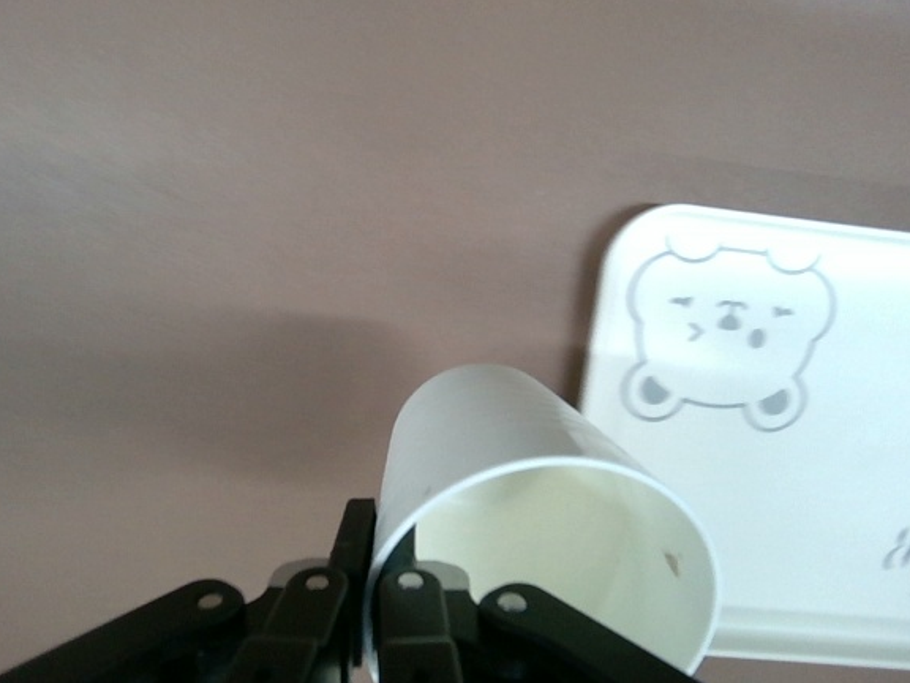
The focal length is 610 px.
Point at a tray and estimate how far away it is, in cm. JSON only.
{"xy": [808, 543], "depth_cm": 31.0}
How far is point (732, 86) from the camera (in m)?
0.275
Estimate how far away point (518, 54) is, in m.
0.269
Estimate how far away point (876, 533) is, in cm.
31.1
